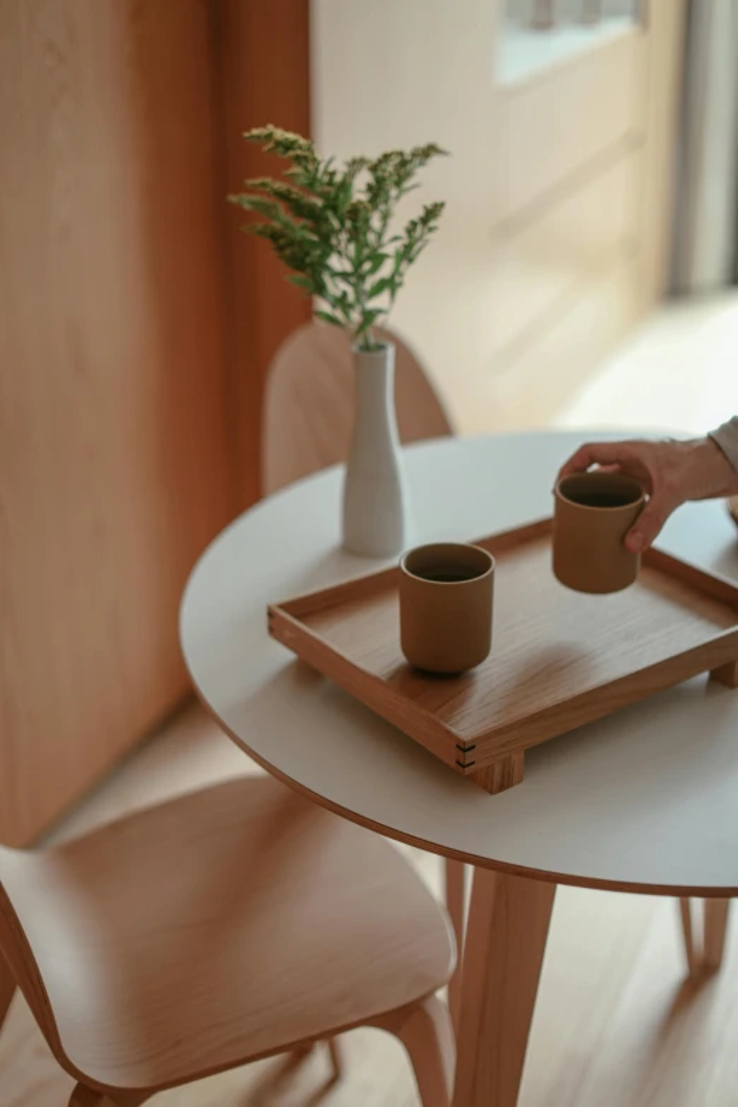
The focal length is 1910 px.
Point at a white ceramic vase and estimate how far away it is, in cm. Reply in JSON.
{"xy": [375, 463], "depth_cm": 172.9}
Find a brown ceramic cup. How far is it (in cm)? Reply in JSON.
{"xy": [446, 607], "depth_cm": 145.9}
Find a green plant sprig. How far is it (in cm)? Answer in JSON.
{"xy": [341, 225], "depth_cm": 162.2}
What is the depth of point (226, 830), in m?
1.731
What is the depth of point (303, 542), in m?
1.795
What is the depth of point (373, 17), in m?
2.424
